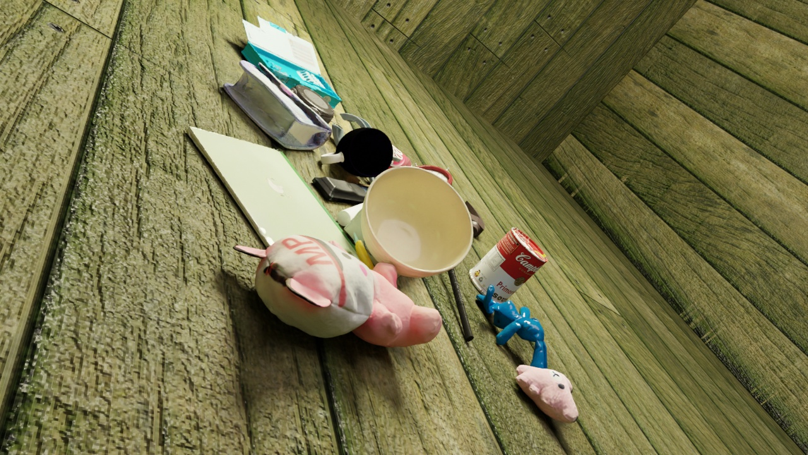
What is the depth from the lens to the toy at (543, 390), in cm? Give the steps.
Edges: (520, 365), (575, 420)
Real span across the view ≈ 11.3 cm
Span in pixels = sqrt((575 - 520)^2 + (420 - 365)^2) = 78 px
Focal length ≈ 580 px
Depth = focal length * real span / span in pixels = 580 * 11.3 / 78 = 84.0 cm
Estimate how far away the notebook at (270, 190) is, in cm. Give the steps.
Edges: (188, 129), (352, 253)
Real span across the view ≈ 27.0 cm
Span in pixels = sqrt((352 - 188)^2 + (253 - 129)^2) = 206 px
Depth = focal length * real span / span in pixels = 580 * 27.0 / 206 = 76.0 cm
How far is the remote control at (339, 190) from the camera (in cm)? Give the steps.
Edges: (311, 183), (365, 195)
Real span across the view ≈ 8.9 cm
Span in pixels = sqrt((365 - 311)^2 + (195 - 183)^2) = 55 px
Depth = focal length * real span / span in pixels = 580 * 8.9 / 55 = 93.9 cm
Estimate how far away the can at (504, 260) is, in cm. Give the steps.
Edges: (480, 293), (533, 240)
Real span across the view ≈ 13.6 cm
Span in pixels = sqrt((533 - 480)^2 + (293 - 240)^2) = 75 px
Depth = focal length * real span / span in pixels = 580 * 13.6 / 75 = 105.2 cm
